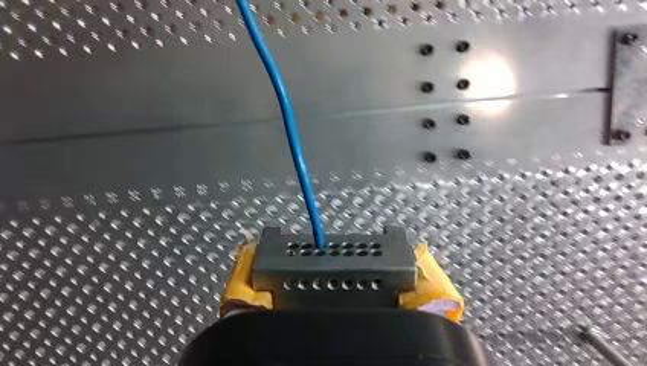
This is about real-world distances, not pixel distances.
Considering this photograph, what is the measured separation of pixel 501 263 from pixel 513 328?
7.2cm

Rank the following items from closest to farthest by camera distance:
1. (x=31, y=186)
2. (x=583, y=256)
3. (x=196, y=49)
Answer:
(x=196, y=49), (x=31, y=186), (x=583, y=256)

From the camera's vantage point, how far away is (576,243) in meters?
0.438

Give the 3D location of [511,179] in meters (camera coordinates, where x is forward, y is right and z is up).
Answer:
(0.419, 0.170, 0.015)

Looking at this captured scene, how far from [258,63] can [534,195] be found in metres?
0.275

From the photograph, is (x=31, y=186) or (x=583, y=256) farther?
(x=583, y=256)

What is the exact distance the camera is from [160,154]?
40.3cm

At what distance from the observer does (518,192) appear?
1.387 ft

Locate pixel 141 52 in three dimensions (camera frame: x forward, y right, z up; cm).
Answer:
(38.0, -15.2, 11.8)

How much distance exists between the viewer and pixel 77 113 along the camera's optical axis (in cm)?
39.2

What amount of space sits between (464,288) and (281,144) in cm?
22.5

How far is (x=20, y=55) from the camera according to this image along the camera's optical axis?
37.8 cm

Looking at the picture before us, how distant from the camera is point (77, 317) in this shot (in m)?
0.440

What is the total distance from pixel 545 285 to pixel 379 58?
0.271 m

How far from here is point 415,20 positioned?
0.381 meters

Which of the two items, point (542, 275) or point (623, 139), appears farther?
point (542, 275)

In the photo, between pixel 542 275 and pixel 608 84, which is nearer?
pixel 608 84

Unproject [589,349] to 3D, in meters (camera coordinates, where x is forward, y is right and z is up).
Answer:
(0.468, 0.269, -0.157)

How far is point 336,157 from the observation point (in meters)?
0.409

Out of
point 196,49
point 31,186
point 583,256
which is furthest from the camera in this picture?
point 583,256

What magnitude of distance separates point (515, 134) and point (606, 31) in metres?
0.111

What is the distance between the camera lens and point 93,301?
43.6cm

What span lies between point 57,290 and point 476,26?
0.444 metres
